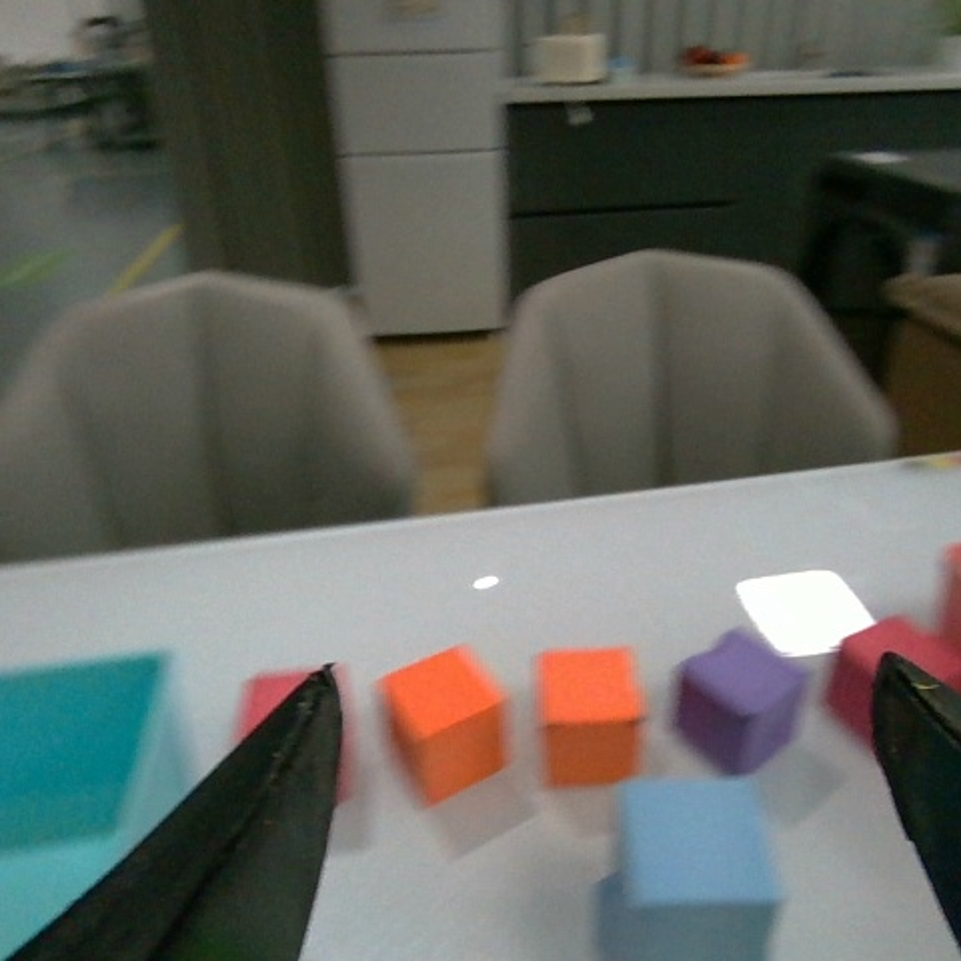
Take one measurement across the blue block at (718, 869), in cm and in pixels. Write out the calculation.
True size ≈ 6.5 cm
Endpoints: (619, 869), (773, 869)
Size in the image = 773 - 619 = 154 px
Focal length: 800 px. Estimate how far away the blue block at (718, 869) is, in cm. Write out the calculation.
Distance = focal length · true size / size in the image = 800 · 6.5 / 154 = 33.8 cm
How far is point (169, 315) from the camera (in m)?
0.904
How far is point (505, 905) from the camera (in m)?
0.436
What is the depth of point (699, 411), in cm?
100.1
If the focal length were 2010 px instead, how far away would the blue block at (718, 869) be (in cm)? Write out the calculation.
Distance = focal length · true size / size in the image = 2010 · 6.5 / 154 = 84.8 cm
